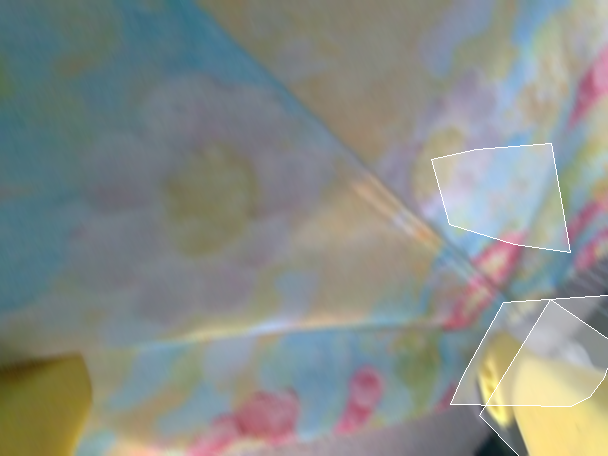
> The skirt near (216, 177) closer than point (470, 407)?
Yes
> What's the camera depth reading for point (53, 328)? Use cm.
Depth: 8.7 cm.
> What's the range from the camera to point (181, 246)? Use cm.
I'd say 9.7 cm.
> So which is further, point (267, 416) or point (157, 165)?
Point (267, 416) lies farther out.
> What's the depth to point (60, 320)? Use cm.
I'd say 8.7 cm.
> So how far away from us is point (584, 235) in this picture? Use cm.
Depth: 26.5 cm.
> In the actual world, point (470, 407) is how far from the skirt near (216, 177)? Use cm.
The distance is about 42.0 cm.
